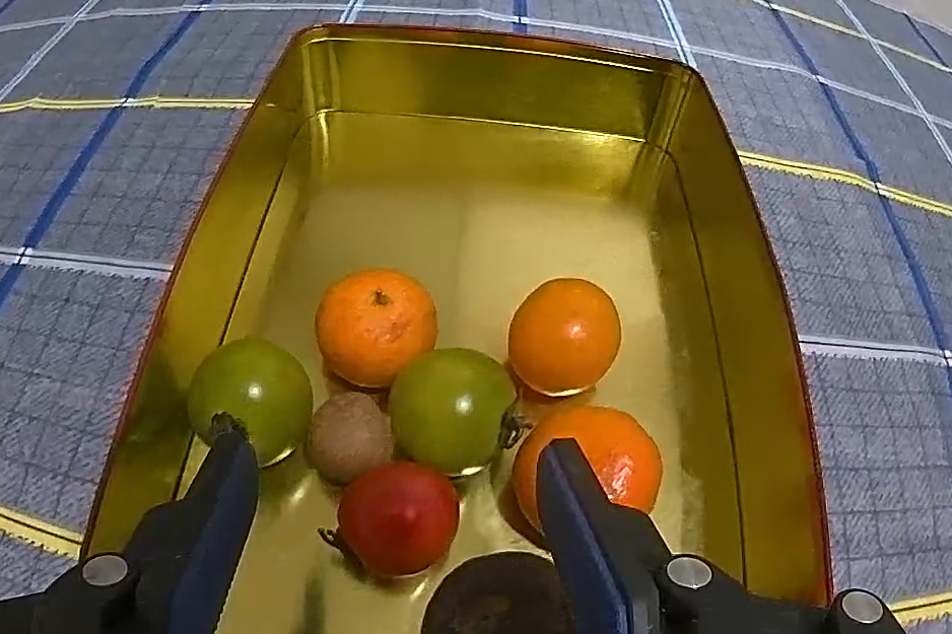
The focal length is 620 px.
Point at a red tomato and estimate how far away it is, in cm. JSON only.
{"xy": [399, 512], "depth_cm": 14.8}
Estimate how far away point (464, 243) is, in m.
0.236
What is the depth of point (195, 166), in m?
0.269
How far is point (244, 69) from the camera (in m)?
0.317
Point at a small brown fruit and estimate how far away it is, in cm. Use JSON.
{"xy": [348, 439], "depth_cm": 16.5}
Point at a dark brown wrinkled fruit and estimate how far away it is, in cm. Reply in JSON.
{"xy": [500, 627], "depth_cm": 12.8}
